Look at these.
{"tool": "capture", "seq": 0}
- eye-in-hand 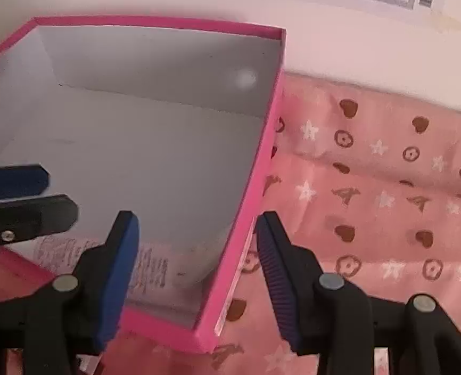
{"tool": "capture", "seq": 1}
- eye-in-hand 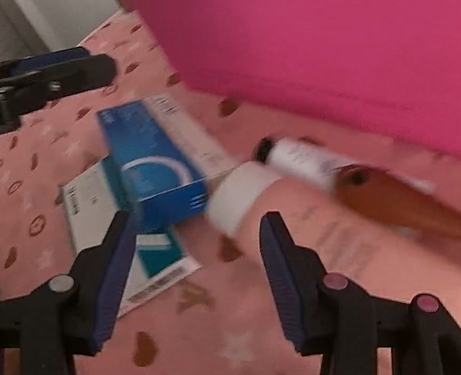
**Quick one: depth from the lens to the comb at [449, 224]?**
4.9 inches

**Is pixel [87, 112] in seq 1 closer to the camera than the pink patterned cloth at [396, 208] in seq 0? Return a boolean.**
False

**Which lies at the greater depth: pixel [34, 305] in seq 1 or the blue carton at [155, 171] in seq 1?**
The blue carton at [155, 171] in seq 1

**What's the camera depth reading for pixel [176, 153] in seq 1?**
7.4 inches

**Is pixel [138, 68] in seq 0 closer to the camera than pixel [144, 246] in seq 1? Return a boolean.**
False

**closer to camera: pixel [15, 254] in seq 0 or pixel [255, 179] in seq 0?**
Pixel [15, 254] in seq 0

